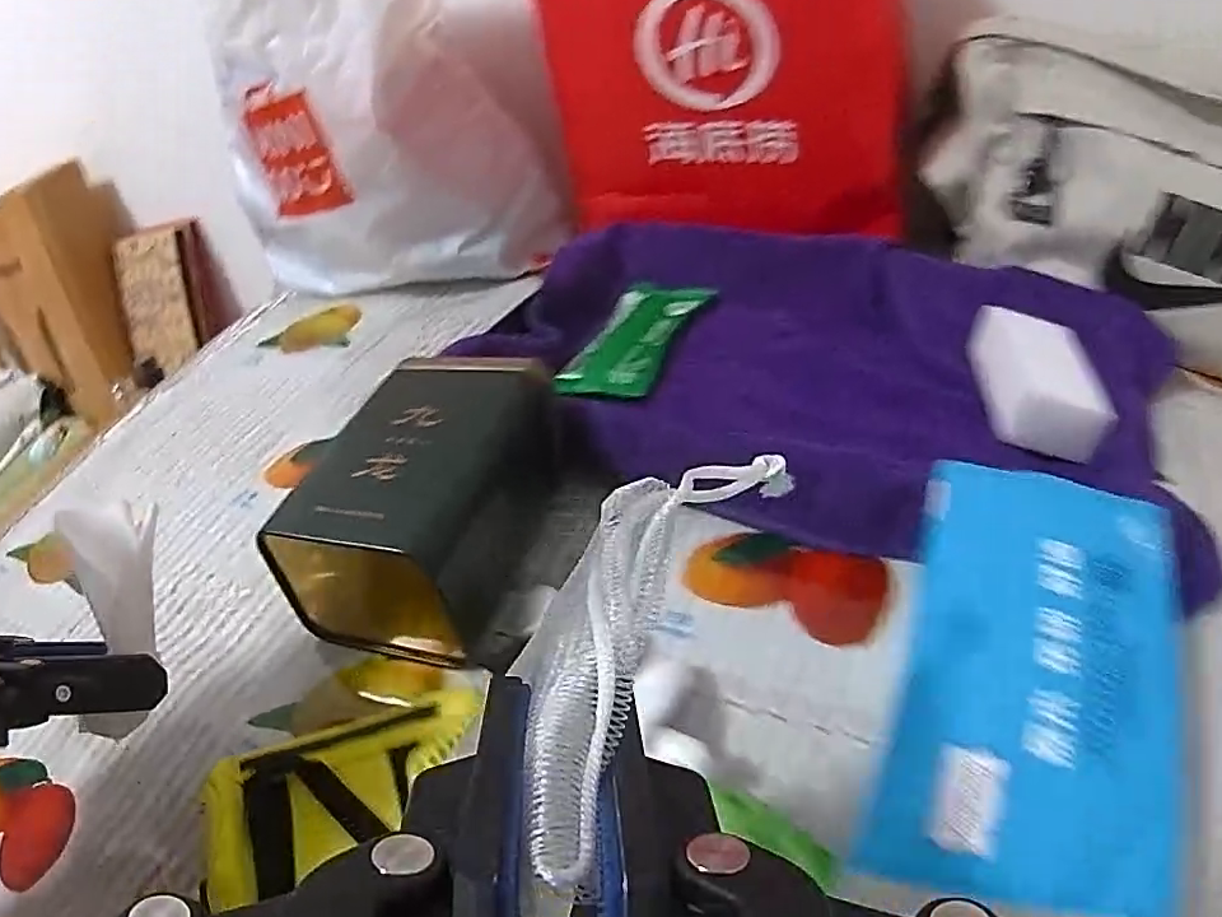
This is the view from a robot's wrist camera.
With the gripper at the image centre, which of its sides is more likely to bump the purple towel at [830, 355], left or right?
Right

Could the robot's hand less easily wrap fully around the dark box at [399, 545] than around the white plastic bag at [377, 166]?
No

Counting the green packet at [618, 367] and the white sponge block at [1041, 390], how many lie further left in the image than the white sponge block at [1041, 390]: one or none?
One

